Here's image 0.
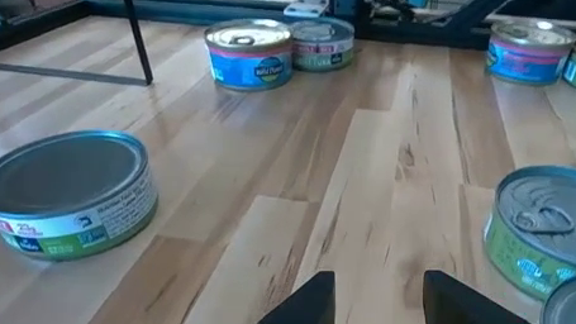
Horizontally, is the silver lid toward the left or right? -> left
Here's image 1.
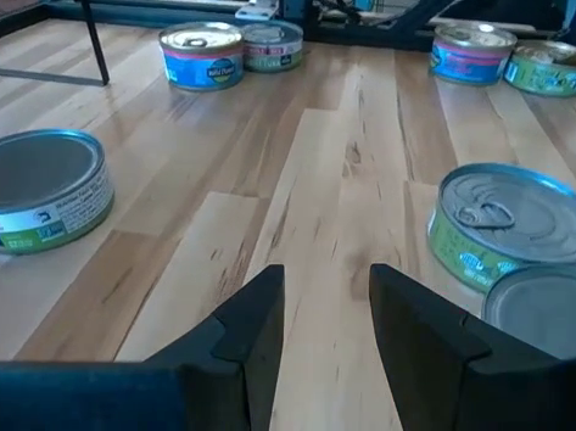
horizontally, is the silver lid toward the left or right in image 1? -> left
